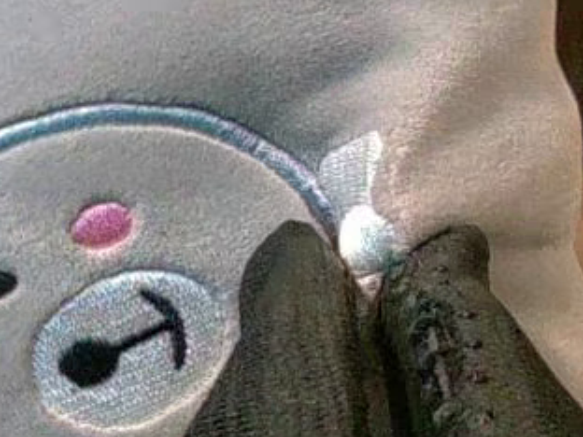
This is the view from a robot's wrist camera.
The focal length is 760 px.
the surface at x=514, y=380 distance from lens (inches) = 2.6
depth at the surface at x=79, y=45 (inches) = 4.3
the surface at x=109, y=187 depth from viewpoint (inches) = 4.2
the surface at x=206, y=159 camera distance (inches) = 4.3
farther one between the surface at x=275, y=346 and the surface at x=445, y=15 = surface at x=445, y=15
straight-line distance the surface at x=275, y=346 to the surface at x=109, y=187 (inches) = 1.8
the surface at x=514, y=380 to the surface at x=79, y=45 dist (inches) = 3.0
